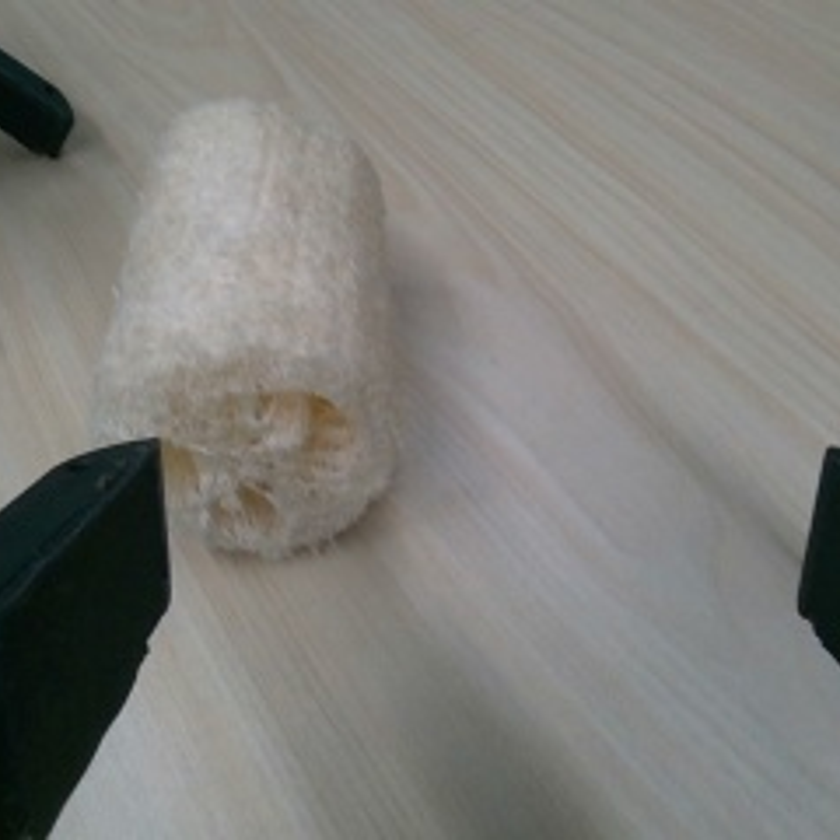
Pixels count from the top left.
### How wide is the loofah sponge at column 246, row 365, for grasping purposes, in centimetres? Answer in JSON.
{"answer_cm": 5.4}

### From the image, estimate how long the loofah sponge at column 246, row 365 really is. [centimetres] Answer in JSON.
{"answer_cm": 9.8}

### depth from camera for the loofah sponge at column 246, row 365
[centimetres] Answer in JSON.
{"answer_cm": 13.5}

